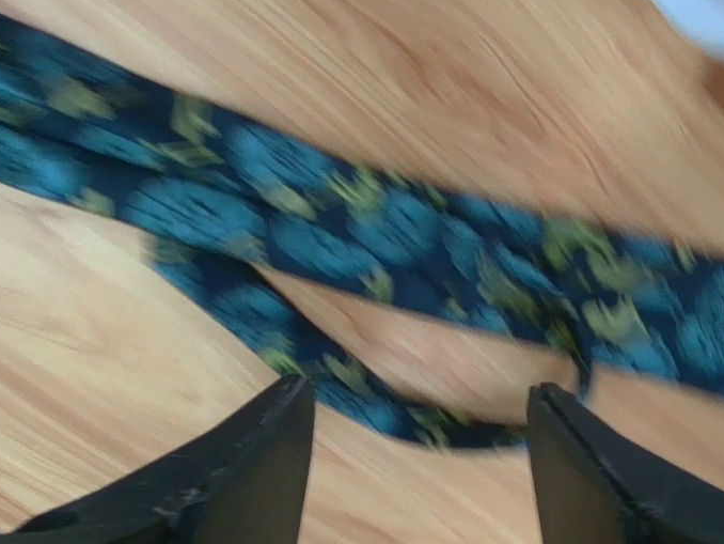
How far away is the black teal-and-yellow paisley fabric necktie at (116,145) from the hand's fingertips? The black teal-and-yellow paisley fabric necktie at (116,145) is 223 millimeters away.
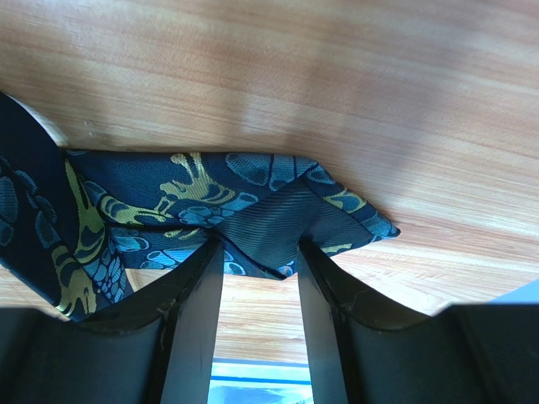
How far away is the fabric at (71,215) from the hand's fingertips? The fabric at (71,215) is 71 millimeters away.
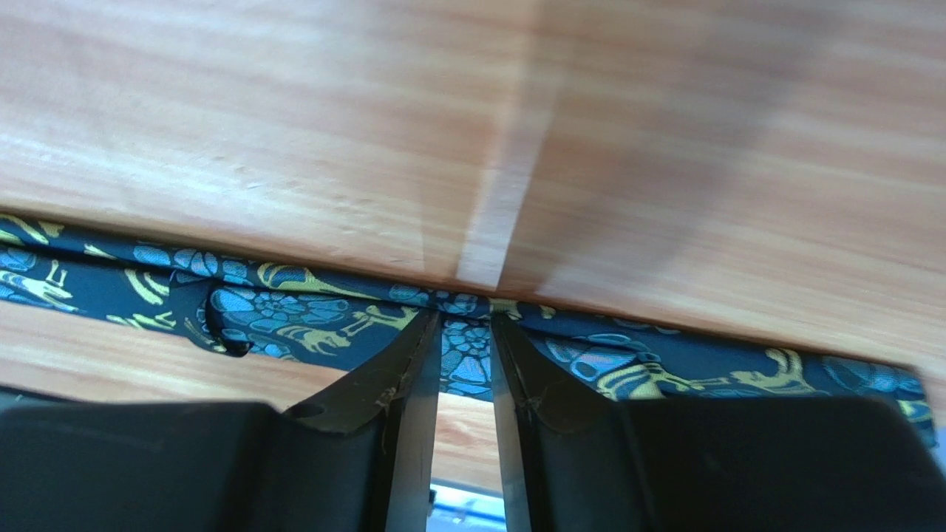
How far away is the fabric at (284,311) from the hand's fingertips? The fabric at (284,311) is 58 millimeters away.
